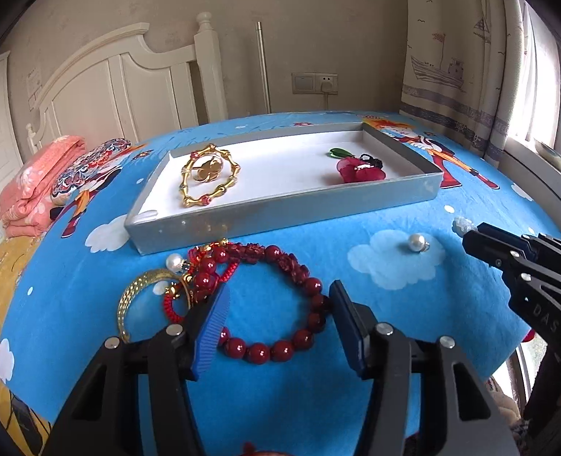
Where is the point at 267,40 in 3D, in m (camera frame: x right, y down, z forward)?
(-0.046, -0.702, 0.619)

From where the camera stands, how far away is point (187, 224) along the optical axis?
0.508 feet

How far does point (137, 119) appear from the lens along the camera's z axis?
30.20 inches

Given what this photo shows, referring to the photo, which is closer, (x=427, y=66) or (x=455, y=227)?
(x=455, y=227)

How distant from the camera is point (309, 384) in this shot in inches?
3.54

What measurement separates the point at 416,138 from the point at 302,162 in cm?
27.7

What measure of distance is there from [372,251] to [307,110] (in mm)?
809

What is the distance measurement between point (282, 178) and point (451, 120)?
0.586m

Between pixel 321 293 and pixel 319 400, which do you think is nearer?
pixel 319 400

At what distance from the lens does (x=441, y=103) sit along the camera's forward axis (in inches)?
17.21

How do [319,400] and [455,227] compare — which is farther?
[455,227]

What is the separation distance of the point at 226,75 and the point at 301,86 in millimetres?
296

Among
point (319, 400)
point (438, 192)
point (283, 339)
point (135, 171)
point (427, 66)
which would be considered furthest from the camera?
point (427, 66)

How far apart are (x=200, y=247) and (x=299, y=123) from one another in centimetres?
36.6

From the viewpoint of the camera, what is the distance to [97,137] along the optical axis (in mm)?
794

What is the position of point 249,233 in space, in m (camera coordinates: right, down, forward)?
(-0.024, 0.004, 0.174)

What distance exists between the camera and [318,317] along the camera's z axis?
113mm

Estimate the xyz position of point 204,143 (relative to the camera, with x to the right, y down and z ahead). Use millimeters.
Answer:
(-104, -116, 281)

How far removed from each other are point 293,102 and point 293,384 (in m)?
0.898

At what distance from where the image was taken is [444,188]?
215 millimetres

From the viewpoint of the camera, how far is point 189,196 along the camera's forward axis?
20.8 centimetres

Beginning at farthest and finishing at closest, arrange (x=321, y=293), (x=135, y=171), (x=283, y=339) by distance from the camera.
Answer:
(x=135, y=171) > (x=321, y=293) > (x=283, y=339)

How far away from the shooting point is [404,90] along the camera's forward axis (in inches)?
20.91
